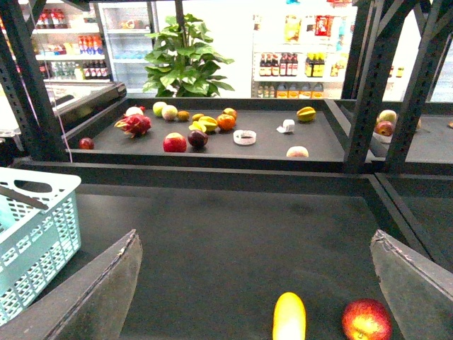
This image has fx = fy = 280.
fingertip aim correction toward the mango: Right 10 cm, then down 38 cm
the mango forward distance from tips along the approach axis: 21 cm
